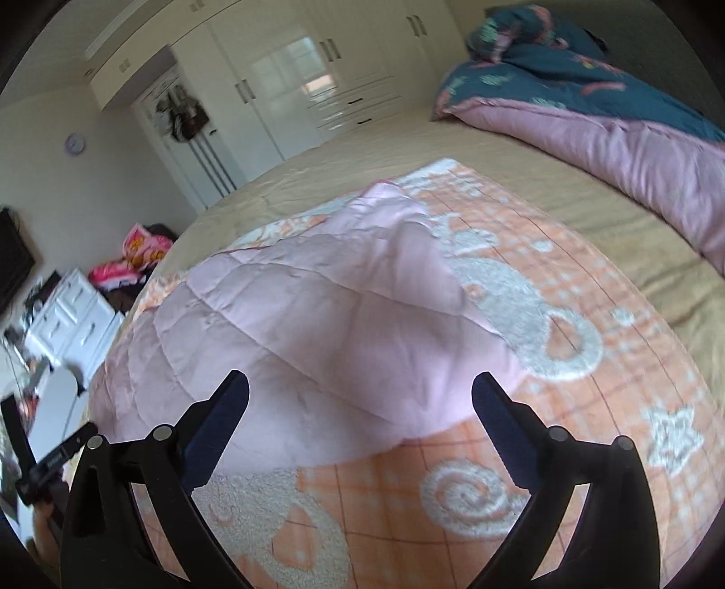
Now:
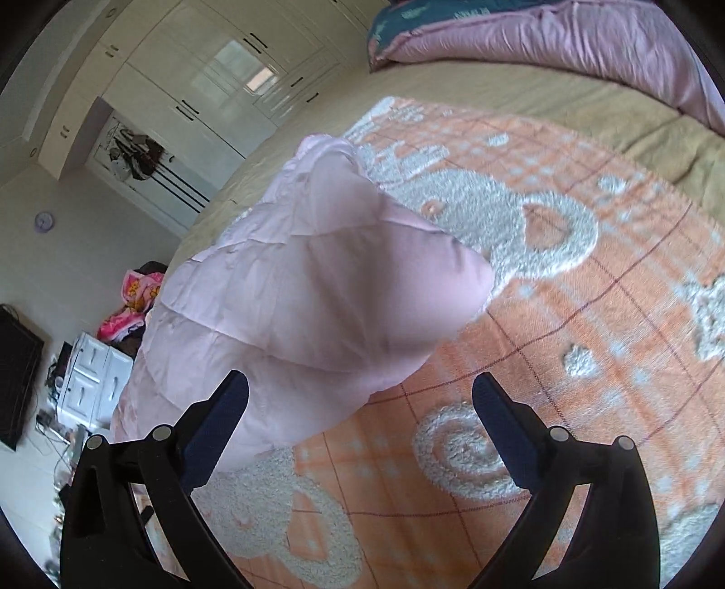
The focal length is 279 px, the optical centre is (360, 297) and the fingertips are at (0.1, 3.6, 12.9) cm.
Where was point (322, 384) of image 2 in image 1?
[364, 424]
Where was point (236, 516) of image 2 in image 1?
[215, 512]
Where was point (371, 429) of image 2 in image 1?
[384, 467]
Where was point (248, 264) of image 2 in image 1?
[317, 299]
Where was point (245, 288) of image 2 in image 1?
[310, 322]
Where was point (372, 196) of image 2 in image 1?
[456, 289]
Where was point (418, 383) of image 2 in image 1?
[433, 438]
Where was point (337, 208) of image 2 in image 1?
[423, 289]
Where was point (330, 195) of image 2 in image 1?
[419, 274]
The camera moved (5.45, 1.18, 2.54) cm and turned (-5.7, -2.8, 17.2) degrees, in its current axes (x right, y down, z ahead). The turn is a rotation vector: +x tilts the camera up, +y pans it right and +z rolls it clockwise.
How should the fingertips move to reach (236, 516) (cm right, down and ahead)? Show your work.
In image 1: (215, 512)
Lens distortion: too large to triangulate
Depth ~ 17.4 cm
Right of the camera ~ -11.2 cm
Down from the camera ~ 19.8 cm
From the fingertips = (right, down, depth) - fingertips = (-11.2, 19.8, 17.4) - (0.1, 3.6, 12.9) = (-11.3, 16.2, 4.5) cm
Between the fingers? no
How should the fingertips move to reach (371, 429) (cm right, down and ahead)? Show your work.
In image 1: (384, 467)
Lens distortion: too large to triangulate
Depth ~ 16.8 cm
Right of the camera ~ 0.7 cm
Down from the camera ~ 8.7 cm
From the fingertips = (right, down, depth) - fingertips = (0.7, 8.7, 16.8) - (0.1, 3.6, 12.9) = (0.6, 5.1, 3.9) cm
Between the fingers? no
